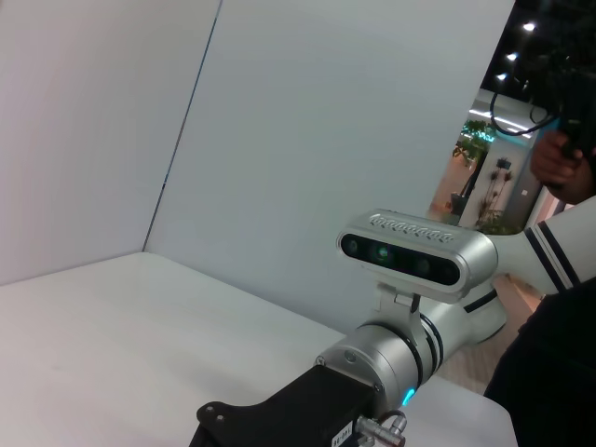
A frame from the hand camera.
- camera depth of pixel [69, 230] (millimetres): 691
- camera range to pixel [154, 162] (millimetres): 826
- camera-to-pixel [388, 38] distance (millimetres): 774
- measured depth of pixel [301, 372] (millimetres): 655
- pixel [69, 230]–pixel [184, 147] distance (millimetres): 242
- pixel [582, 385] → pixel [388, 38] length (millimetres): 624
